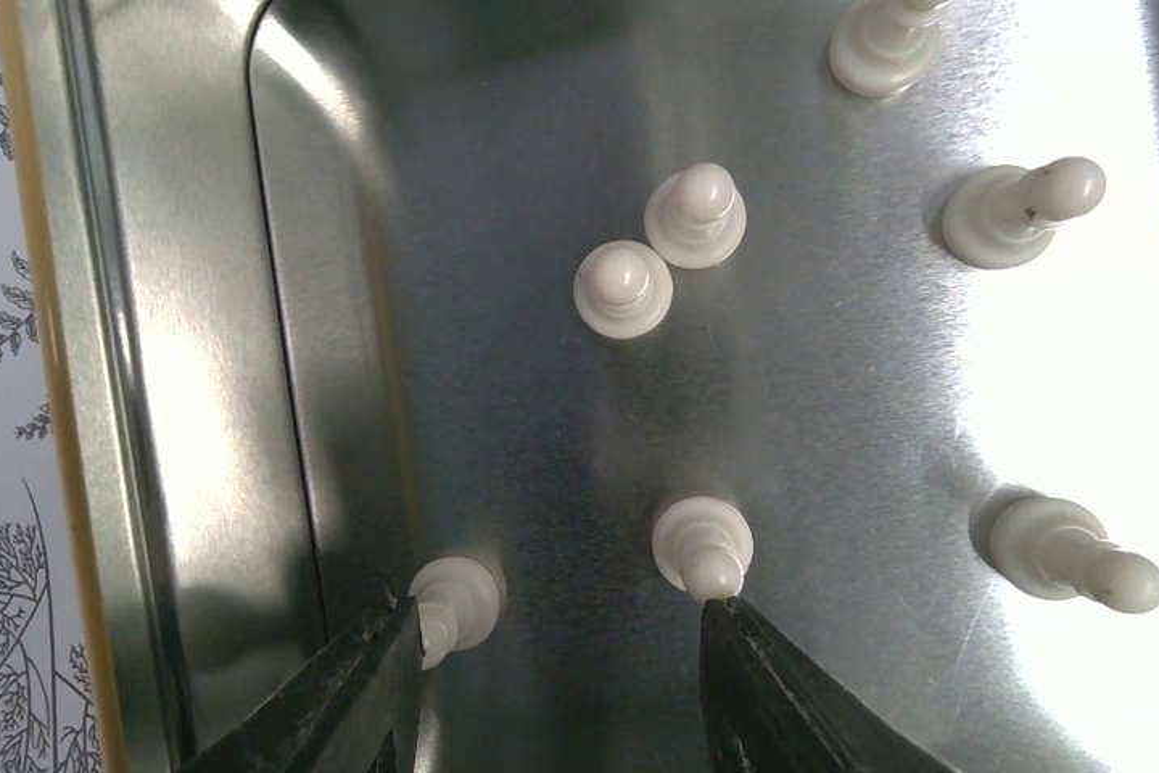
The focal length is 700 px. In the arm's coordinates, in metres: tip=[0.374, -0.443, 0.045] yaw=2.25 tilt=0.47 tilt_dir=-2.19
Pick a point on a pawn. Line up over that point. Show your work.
Pawn: at (1010, 205)
Spot straight below the gripper: (579, 584)
Gap right in the image: about 0.064 m
Gap up in the image: about 0.060 m
Image right, in the arm's axes = (cos(yaw), sin(yaw)) = (cos(2.25), sin(2.25)) = (-0.628, 0.778)
Image up, in the arm's axes = (-sin(yaw), cos(yaw)) = (-0.778, -0.628)
Move = gap right * image right + gap up * image up = 0.064 * (-0.628, 0.778) + 0.060 * (-0.778, -0.628) = (-0.087, 0.012) m
Goal = tip + move = (0.374, -0.443) + (-0.087, 0.012) = (0.287, -0.431) m
Distance to move = sqrt((-0.087)^2 + 0.012^2) = 0.088 m
Lined up before the move (within 0.02 m)? 0.088 >= 0.02, so no
